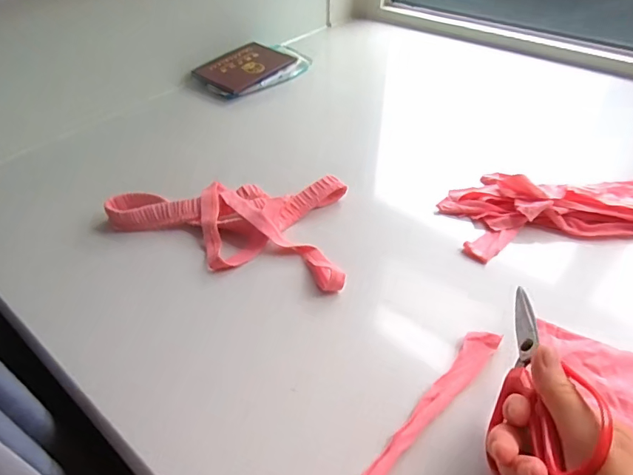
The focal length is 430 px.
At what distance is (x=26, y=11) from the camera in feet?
1.577

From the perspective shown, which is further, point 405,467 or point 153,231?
point 153,231

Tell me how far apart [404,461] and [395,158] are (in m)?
1.074

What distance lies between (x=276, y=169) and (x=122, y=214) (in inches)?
29.40

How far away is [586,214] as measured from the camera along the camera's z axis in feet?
1.454

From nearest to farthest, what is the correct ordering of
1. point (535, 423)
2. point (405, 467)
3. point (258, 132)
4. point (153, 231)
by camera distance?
point (535, 423) < point (405, 467) < point (153, 231) < point (258, 132)

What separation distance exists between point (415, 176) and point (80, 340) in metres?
1.009

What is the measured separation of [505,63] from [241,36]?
0.667 meters

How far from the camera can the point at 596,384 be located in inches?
12.61

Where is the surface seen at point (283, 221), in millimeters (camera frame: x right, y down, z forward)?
(-34, -17, 452)

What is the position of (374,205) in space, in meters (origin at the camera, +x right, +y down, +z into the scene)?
(0.181, -0.100, 1.348)

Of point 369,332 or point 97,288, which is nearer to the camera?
point 97,288

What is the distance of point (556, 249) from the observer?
1063mm

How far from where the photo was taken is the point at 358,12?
0.958 metres

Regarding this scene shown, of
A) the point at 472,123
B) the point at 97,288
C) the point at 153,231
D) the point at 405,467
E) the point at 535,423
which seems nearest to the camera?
the point at 535,423

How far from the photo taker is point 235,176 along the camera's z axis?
3.499 feet

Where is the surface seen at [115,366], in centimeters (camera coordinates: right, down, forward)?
(-26.2, 16.8, 56.4)

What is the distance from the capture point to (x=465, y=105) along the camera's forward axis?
45.07 inches

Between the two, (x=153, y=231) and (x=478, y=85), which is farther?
(x=478, y=85)

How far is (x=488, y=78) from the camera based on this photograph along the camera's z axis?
1.089 meters

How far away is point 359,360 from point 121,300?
103.9 centimetres

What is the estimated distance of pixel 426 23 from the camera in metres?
0.954

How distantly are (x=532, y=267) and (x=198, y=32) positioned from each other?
0.970 meters
